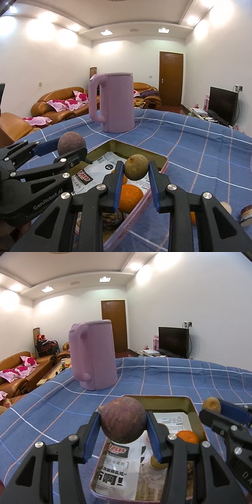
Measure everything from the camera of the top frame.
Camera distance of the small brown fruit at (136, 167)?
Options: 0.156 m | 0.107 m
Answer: 0.107 m
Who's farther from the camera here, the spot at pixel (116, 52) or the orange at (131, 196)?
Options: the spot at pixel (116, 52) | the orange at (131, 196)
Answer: the spot at pixel (116, 52)
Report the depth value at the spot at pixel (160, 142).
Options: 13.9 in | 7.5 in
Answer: 13.9 in
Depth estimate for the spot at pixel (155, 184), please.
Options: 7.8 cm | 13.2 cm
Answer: 7.8 cm
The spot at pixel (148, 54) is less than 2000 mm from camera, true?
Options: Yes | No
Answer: No
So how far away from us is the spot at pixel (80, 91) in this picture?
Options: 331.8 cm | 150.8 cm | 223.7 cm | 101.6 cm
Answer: 331.8 cm
